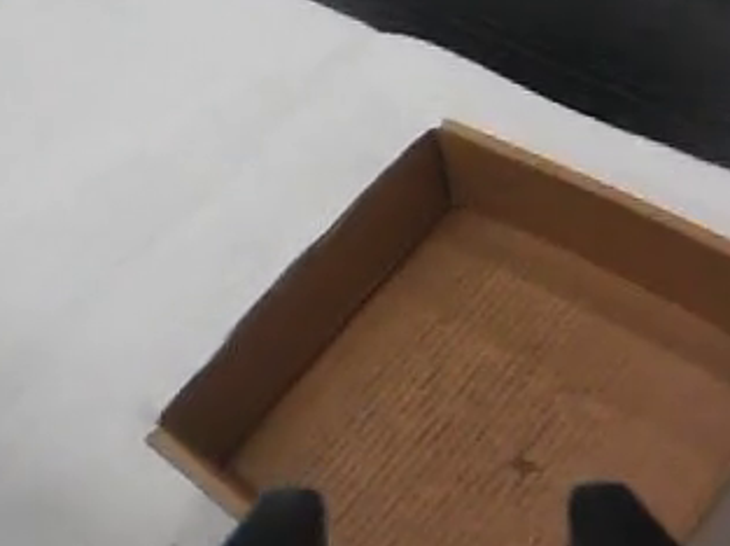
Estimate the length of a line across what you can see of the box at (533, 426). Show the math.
Actual size ≈ 15.8 cm
Opposite edges: (290, 269), (693, 530)
Apparent size = √((693 - 290)² + (530 - 269)²) = 480 px
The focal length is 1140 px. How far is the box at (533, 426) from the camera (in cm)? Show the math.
Depth = focal length × actual size / apparent size = 1140 × 15.8 / 480 = 37.5 cm
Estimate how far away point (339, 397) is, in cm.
39.8
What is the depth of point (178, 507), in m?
0.389
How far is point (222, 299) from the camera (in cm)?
43.8
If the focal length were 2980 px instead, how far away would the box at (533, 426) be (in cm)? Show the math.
Depth = focal length × actual size / apparent size = 2980 × 15.8 / 480 = 98.1 cm
